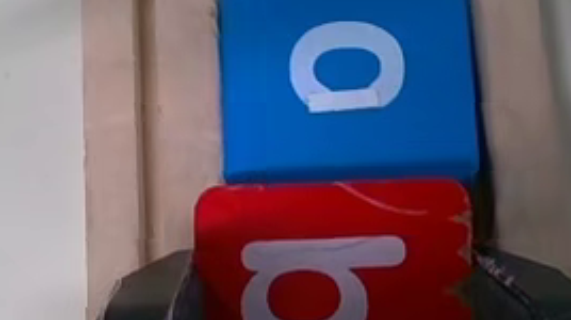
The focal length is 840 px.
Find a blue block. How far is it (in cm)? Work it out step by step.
Pixel: (344, 50)
Endpoints: (223, 75), (472, 66)
Size in pixels = √((472 - 223)² + (75 - 66)²) = 249 px
Actual size ≈ 3.4 cm
Depth = focal length · actual size / size in pixels = 840 · 3.4 / 249 = 11.5 cm
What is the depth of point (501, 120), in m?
0.119
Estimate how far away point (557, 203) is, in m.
0.119
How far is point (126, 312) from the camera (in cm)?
7.9
